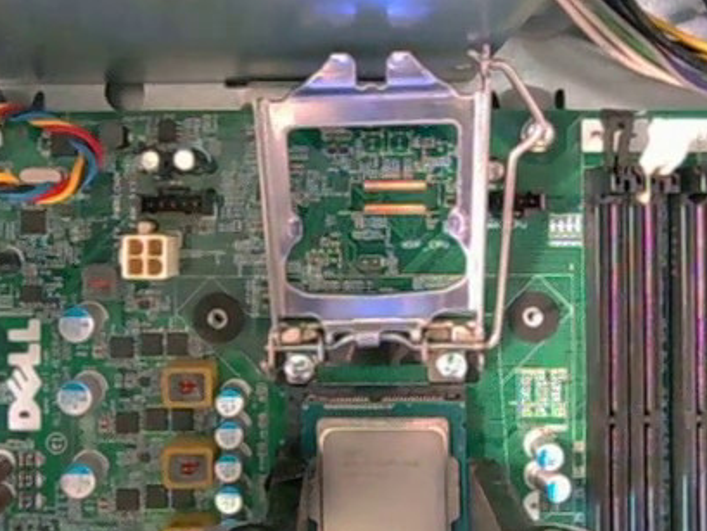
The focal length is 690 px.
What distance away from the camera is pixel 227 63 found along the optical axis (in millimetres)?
151

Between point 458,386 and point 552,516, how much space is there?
3.9cm

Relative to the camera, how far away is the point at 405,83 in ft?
0.45

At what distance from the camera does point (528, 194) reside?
16.0 cm

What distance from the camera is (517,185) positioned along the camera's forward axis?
0.17m

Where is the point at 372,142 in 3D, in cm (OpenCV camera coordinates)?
(0.5, -3.0, 16.5)

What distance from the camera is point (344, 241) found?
0.17m

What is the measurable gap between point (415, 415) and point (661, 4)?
0.402ft

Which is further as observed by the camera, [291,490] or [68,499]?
[68,499]

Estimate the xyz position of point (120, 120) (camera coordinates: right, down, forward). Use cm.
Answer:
(-5.7, -3.5, 16.4)

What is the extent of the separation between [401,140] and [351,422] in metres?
0.07

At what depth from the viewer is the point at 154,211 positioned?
0.16 meters

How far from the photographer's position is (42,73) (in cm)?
16.0

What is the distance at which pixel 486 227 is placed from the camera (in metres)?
0.16

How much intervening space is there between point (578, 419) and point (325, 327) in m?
0.07

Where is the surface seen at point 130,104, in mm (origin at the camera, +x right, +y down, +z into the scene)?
(-57, -41, 172)

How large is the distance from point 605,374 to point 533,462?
0.03 metres

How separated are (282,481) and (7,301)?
0.08m

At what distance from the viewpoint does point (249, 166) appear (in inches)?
6.49
